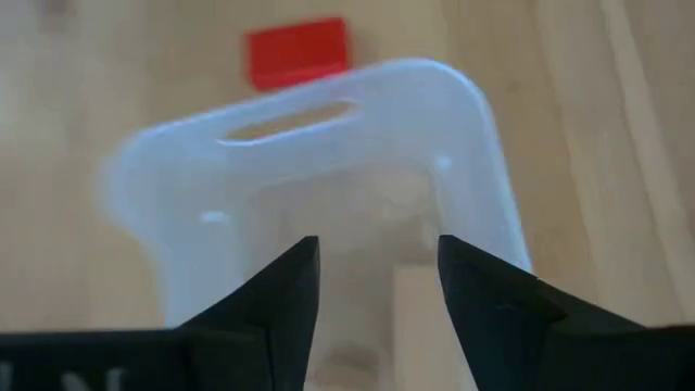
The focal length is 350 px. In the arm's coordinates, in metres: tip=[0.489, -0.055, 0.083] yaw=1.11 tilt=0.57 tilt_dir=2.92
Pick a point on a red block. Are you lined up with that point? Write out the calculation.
Red block: at (298, 53)
Going straight down, the gripper lands at: (390, 257)
Offset right in the picture ≈ -0.049 m
Offset up in the picture ≈ 0.115 m
Picture right, in the arm's axes = (cos(yaw), sin(yaw)) = (cos(1.11), sin(1.11)) = (0.445, 0.896)
Picture up, in the arm's axes = (-sin(yaw), cos(yaw)) = (-0.896, 0.445)
Move = offset right * picture right + offset up * picture up = -0.049 * (0.445, 0.896) + 0.115 * (-0.896, 0.445) = (-0.125, 0.007) m
Target = tip + move = (0.489, -0.055) + (-0.125, 0.007) = (0.364, -0.048) m
Distance to move = sqrt((-0.125)^2 + 0.007^2) = 0.125 m
Lined up (within 0.02 m)? 0.125 >= 0.02, so no
